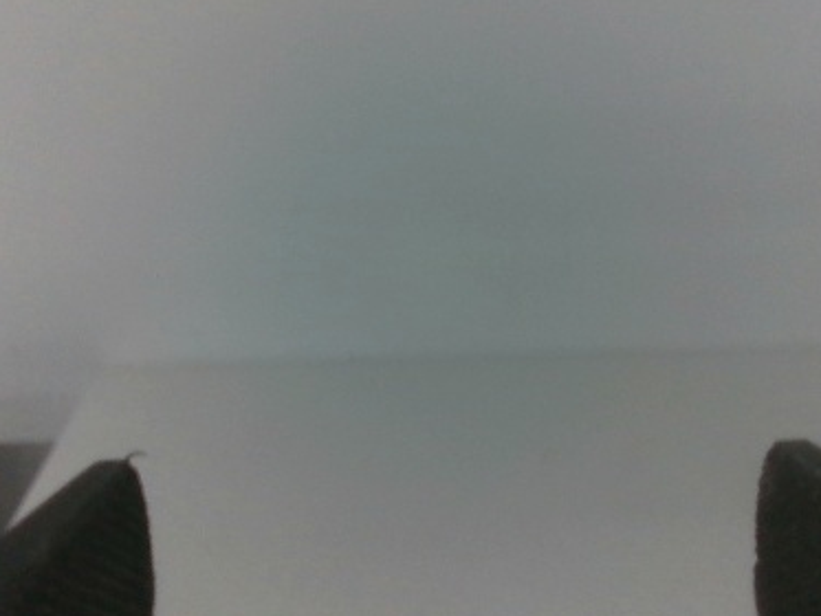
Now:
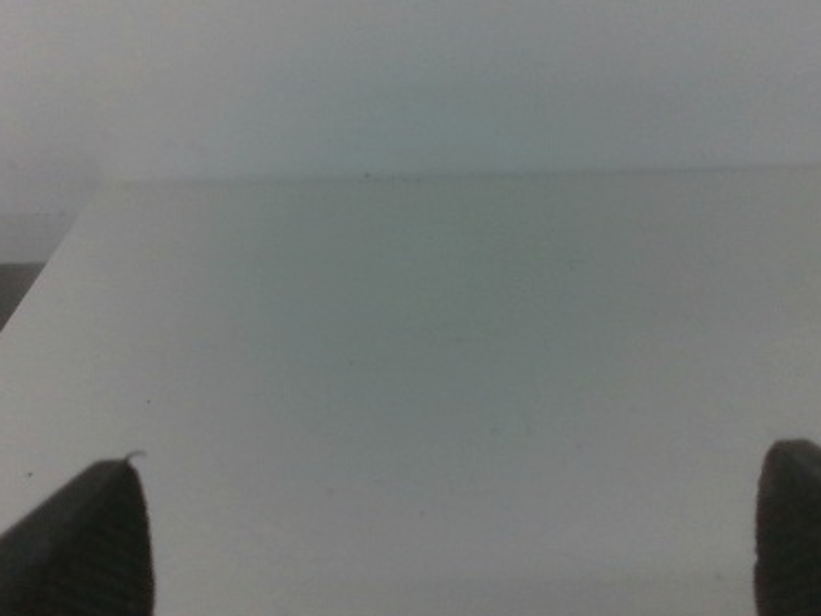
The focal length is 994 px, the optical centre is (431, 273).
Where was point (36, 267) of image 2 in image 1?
[45, 446]
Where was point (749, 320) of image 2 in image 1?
[710, 509]
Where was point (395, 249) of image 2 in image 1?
[380, 435]
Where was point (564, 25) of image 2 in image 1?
[534, 222]
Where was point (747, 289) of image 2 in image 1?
[708, 476]
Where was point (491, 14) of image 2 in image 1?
[467, 213]
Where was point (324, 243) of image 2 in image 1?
[314, 429]
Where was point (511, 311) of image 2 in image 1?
[489, 501]
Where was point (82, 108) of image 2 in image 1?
[88, 300]
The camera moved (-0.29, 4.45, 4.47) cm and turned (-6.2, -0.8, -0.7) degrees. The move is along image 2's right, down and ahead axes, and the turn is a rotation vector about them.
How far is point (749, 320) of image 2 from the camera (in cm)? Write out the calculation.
In image 1: (710, 509)
Lens distortion: small
Corrected for the turn = (710, 509) rotated by (6.2, 0.8, 0.7) degrees = (717, 402)
Shift in y = 402 - 320 = 82 px
Pixels from centre = 402 - 273 = 129 px
Depth = (focal length × move down - pixels from centre × move ahead) / shift = (994 × 4.45 - 129 × 4.47) / 82 = (4423.3 - 576.63) / 82 = 3846.67 / 82 = 46.9 cm
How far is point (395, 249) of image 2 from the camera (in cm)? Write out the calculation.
In image 1: (380, 435)
Lens distortion: small
Corrected for the turn = (380, 435) rotated by (6.2, 0.8, 0.7) degrees = (393, 325)
Shift in y = 325 - 249 = 76 px
Pixels from centre = 325 - 273 = 52 px
Depth = (focal length × move down - pixels from centre × move ahead) / shift = (994 × 4.45 - 52 × 4.47) / 76 = (4423.3 - 232.44) / 76 = 4190.86 / 76 = 55.1 cm
